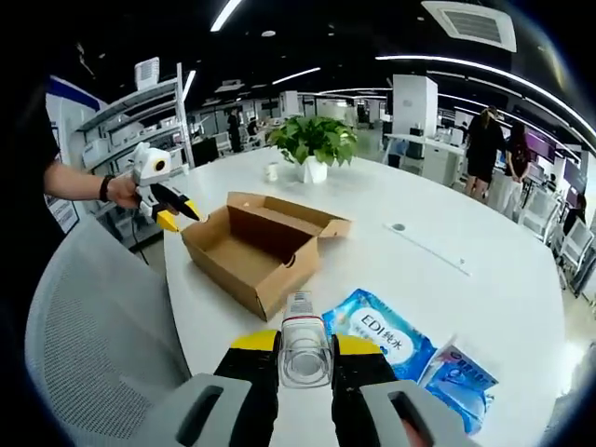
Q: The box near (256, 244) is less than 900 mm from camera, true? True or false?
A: True.
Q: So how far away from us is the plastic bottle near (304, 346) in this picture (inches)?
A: The distance between the lens and the plastic bottle near (304, 346) is 3.4 in.
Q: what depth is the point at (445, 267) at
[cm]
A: From the lens, the point at (445, 267) is about 38.1 cm away.
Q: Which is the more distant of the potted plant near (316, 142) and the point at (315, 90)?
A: Between the potted plant near (316, 142) and the point at (315, 90), the greater distance from the camera belongs to the point at (315, 90).
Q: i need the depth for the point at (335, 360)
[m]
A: Relative to the camera, the point at (335, 360) sits at a depth of 0.078 m.
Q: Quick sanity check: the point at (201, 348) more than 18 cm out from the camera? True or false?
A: True.
